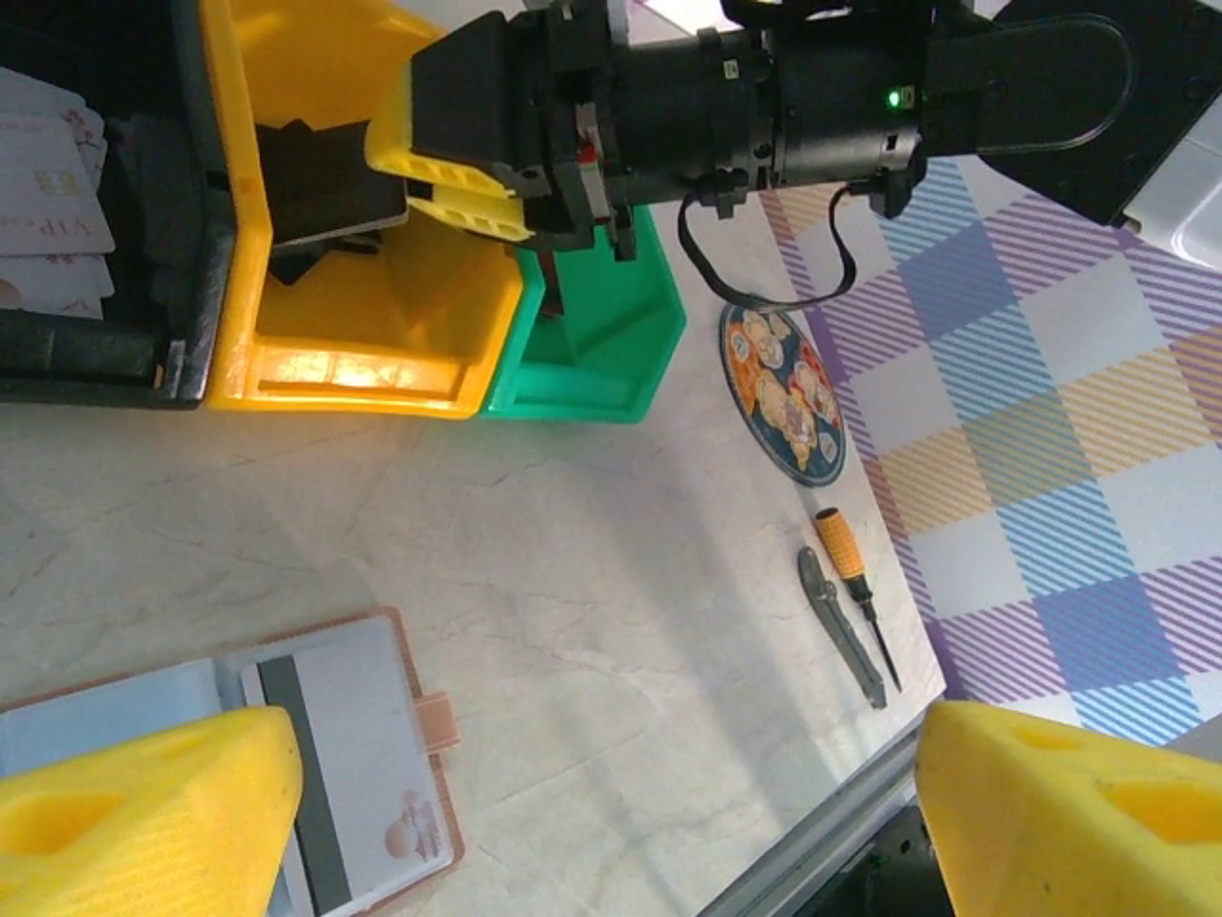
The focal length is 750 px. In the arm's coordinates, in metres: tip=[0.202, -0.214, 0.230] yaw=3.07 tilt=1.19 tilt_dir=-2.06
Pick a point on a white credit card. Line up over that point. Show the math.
White credit card: pixel (52, 214)
Where the gripper would land: (98, 853)
Gap right in the picture: about -0.081 m
Gap up in the picture: about 0.198 m
Picture right, in the arm's axes = (cos(yaw), sin(yaw)) = (cos(3.07), sin(3.07)) = (-0.997, 0.072)
Picture up, in the arm's axes = (-sin(yaw), cos(yaw)) = (-0.072, -0.997)
Move = gap right * picture right + gap up * picture up = -0.081 * (-0.997, 0.072) + 0.198 * (-0.072, -0.997) = (0.067, -0.203) m
Goal = tip + move = (0.202, -0.214) + (0.067, -0.203) = (0.269, -0.417) m
Length of the move = sqrt(0.067^2 + (-0.203)^2) = 0.214 m
Lined up before moving (within 0.02 m)? 0.214 >= 0.02, so no
